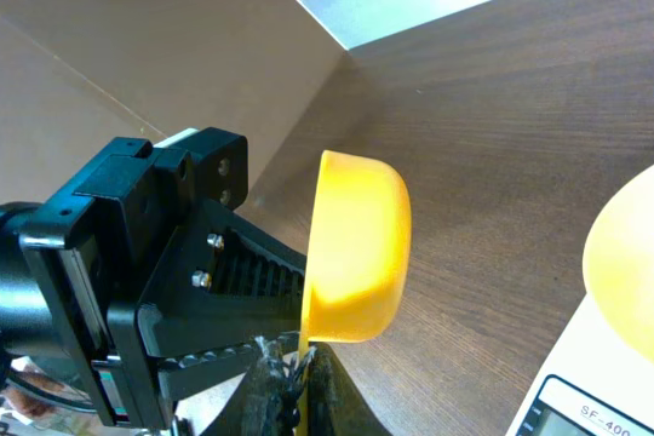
**how do i move the hand so it points straight at the white scale located at (603, 394), left/right and up/down
Roughly is fine.**
6 inches to the right, 4 inches down

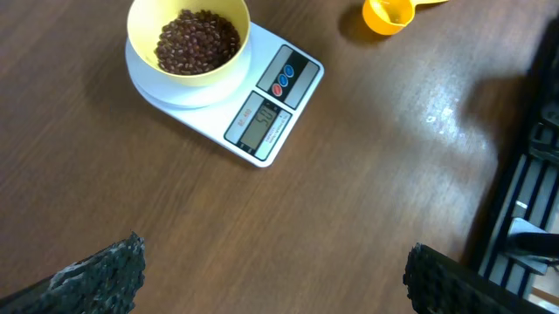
**how do i move the hand so it points straight at the pale yellow bowl located at (152, 13), left/right and up/down
Roughly is fine.**
5 inches to the left, 3 inches up

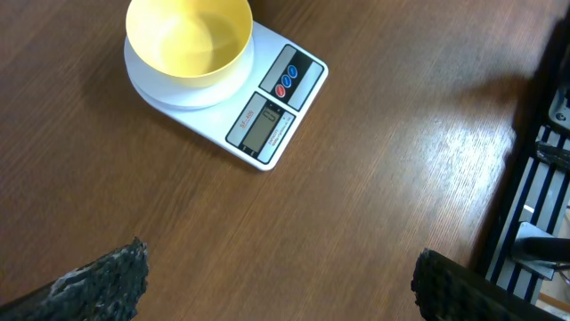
**how do i move the hand so it points straight at the pale yellow bowl located at (189, 35), left/right and up/down
Roughly is fine.**
4 inches to the left, 2 inches up

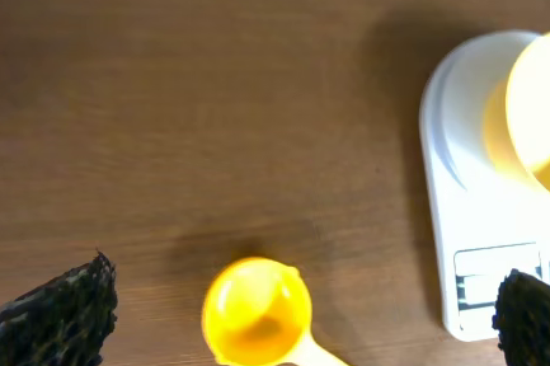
**how do i move the hand so it points straight at the small yellow scoop located at (257, 309), left/right and up/down
Roughly is fine.**
1 inch to the left, 6 inches down

